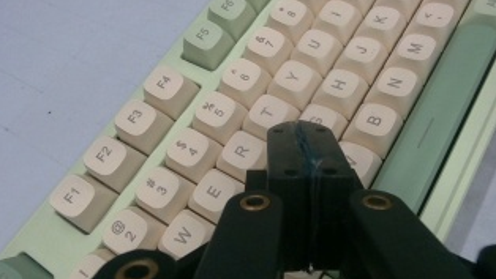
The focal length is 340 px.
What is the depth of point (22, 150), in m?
0.195
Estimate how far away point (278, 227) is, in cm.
7.0
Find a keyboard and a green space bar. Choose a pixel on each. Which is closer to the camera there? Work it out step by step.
Keyboard: pixel (386, 62), depth ≈ 14.3 cm
Green space bar: pixel (411, 166), depth ≈ 11.8 cm
Compare the depths: 11.8 < 14.3
Closer to the camera: green space bar
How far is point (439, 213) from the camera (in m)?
0.117
